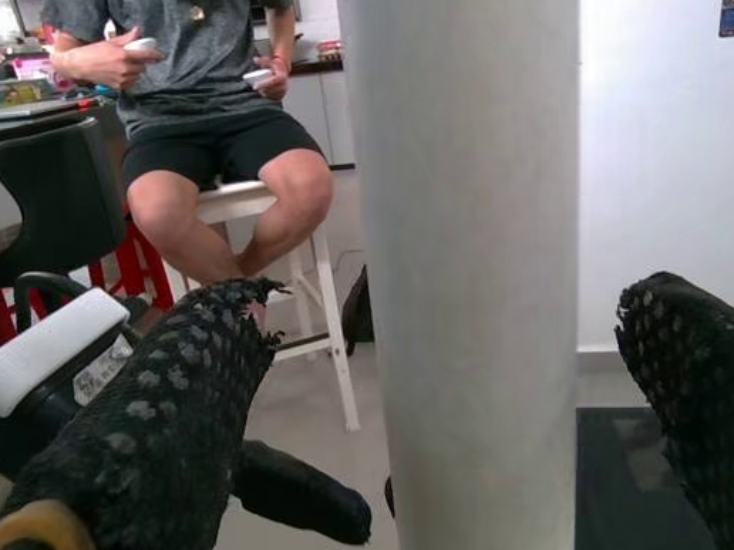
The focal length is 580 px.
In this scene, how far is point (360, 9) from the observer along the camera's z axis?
70 mm

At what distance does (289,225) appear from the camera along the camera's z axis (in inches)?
44.59

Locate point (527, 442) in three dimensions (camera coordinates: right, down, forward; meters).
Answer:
(0.023, 0.025, 0.083)

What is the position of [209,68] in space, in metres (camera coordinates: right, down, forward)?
(-0.330, -0.434, 1.206)

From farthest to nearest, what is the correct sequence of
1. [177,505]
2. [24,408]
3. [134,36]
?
[134,36]
[24,408]
[177,505]

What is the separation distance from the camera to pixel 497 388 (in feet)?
0.261

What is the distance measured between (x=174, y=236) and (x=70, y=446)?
40.64 inches

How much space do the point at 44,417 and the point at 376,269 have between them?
0.128 meters

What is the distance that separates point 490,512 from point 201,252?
1.051 m

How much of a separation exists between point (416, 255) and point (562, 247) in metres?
0.022

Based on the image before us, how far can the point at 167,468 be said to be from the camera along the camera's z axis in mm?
66

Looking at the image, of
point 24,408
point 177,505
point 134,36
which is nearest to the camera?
point 177,505

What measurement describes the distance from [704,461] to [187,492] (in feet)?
0.219

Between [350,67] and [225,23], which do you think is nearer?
[350,67]

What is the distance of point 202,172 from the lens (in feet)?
3.733

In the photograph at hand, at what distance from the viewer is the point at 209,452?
0.246 feet

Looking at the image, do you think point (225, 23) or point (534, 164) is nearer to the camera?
point (534, 164)

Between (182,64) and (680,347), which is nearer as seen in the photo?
(680,347)

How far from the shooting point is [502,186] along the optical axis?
7.2 centimetres

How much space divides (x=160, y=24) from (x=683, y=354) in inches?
51.40

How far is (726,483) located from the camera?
2.80 inches

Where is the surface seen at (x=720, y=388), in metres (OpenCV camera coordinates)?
(0.046, 0.015, 0.072)

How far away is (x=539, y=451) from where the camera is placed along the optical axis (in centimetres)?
8.5
